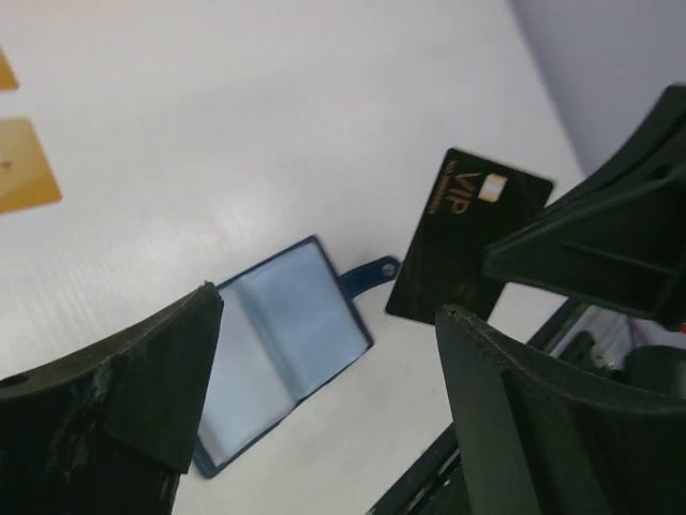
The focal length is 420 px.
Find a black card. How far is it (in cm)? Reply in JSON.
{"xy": [482, 199], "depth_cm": 18.1}
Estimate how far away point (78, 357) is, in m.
0.098
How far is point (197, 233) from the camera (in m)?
0.282
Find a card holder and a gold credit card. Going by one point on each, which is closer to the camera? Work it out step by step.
Card holder: pixel (292, 333), depth ≈ 29.6 cm
Gold credit card: pixel (27, 179), depth ≈ 23.5 cm
Compare the depths: 23.5 < 29.6
Closer: gold credit card
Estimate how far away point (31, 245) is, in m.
0.231
